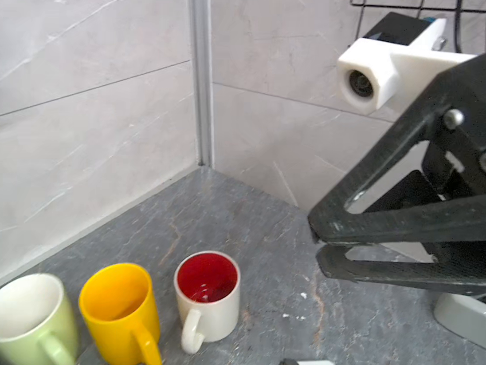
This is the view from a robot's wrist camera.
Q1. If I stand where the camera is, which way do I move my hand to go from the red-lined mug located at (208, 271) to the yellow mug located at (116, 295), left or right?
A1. left

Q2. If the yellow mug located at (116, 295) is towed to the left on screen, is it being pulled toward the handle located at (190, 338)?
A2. no

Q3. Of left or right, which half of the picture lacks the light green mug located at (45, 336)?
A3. right

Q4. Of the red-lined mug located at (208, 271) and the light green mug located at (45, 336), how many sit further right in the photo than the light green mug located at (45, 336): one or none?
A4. one

